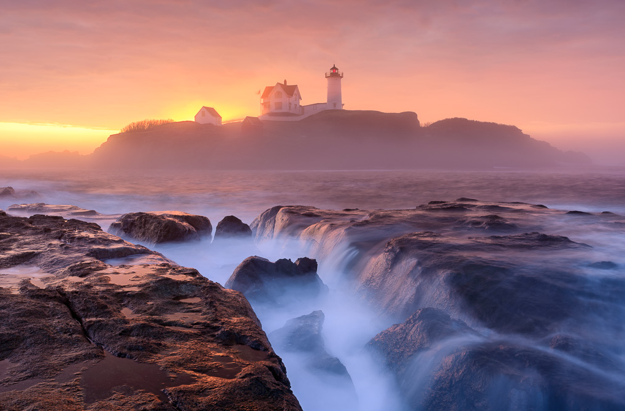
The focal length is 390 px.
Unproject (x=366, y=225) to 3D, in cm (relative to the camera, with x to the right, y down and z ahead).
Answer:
(109, 40, 789)

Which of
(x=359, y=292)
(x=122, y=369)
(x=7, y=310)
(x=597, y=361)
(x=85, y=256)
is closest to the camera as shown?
(x=122, y=369)

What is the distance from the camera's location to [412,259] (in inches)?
209

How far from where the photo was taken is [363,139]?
6692cm

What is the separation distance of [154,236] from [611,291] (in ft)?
24.7

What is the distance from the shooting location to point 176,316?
2.78 meters

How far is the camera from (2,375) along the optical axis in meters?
1.95

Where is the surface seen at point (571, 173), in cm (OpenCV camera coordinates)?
(3530, -433, 5340)

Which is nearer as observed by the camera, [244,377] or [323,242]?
[244,377]

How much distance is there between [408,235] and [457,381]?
328cm

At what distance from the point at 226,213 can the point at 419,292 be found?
16.0 meters

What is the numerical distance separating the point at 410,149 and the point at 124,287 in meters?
69.8

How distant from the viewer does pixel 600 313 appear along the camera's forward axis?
397 centimetres

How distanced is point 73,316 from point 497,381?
3174 mm

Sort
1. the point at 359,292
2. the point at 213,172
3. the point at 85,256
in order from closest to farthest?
1. the point at 85,256
2. the point at 359,292
3. the point at 213,172

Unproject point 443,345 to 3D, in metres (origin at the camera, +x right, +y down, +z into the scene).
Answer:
(1.21, 1.29, 3.60)

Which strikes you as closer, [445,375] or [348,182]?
[445,375]

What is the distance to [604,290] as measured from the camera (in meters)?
4.38

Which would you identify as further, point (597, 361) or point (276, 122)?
point (276, 122)

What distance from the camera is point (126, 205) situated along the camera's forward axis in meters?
22.4

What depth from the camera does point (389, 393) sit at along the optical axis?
3.78m

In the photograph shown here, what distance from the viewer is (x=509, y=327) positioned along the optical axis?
12.4 feet

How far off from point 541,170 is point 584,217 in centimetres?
6959
